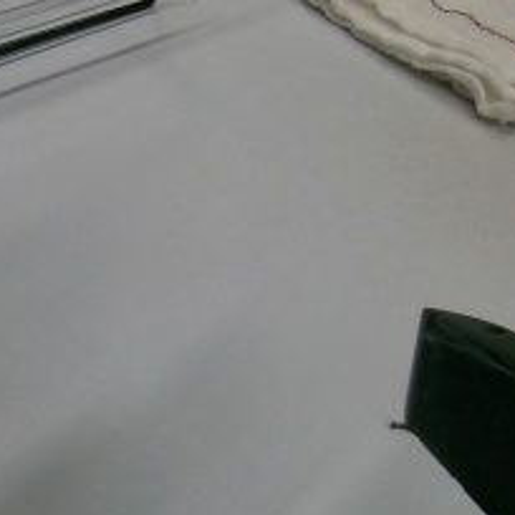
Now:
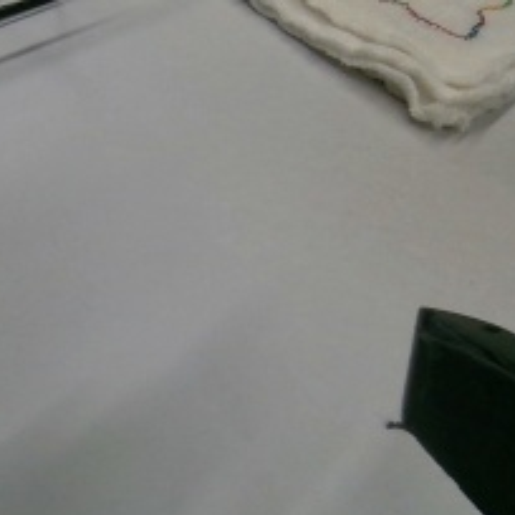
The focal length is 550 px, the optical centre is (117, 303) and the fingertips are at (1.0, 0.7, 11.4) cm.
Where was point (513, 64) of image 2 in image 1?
out of view
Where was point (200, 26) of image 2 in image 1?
[281, 33]
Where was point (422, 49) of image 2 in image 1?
[488, 54]
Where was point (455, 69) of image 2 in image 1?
out of view
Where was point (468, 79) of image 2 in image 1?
out of view
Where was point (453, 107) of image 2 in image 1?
out of view
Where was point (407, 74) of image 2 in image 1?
[475, 75]
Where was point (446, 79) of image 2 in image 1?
[510, 80]
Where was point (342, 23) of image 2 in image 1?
[412, 31]
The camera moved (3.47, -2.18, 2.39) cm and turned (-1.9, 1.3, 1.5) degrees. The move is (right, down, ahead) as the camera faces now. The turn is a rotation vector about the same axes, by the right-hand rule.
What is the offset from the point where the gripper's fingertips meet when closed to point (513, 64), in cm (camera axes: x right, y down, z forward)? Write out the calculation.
Same point in image 1: out of view, so can't triangulate
Estimated depth ≈ 22.5 cm
Right of the camera ≈ 16.4 cm
Down from the camera ≈ -9.9 cm
Offset = (right, down, depth) - fingertips = (16.4, -9.9, 22.5) - (1.0, 0.7, 11.4) = (15.4, -10.6, 11.1) cm
Between the fingers? no
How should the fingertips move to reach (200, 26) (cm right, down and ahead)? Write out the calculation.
Same point in image 1: (281, 33)
Lens distortion: small
With the camera's turn undone = (281, 33) rotated by (1.9, -1.3, -1.5) degrees = (263, 8)
Shift in x = 263 - 200 = 63 px
Pixels from centre = 263 - 117 = 146 px
Depth = (focal length × move right - pixels from centre × move ahead) / shift = (550 × 3.47 - 146 × 2.39) / 63 = (1908.5 - 348.94) / 63 = 1559.56 / 63 = 24.8 cm
Right of the camera = (x - centre x) × depth / focal length = (200 - 117) × 24.8 / 550 = 3.7 cm
Down from the camera = (y - centre y) × depth / focal length = (26 - 303) × 24.8 / 550 = -12.5 cm
Offset = (right, down, depth) - fingertips = (3.7, -12.5, 24.8) - (1.0, 0.7, 11.4) = (2.7, -13.2, 13.4) cm
Between the fingers? no
